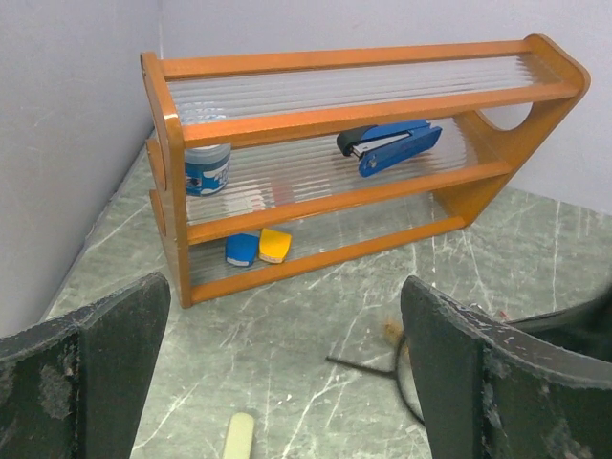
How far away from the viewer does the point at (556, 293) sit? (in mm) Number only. 684
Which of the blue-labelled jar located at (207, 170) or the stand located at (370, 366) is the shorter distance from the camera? blue-labelled jar
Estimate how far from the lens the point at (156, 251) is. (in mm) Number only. 582
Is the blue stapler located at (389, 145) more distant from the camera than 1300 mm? No.
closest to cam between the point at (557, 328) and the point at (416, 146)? point at (557, 328)
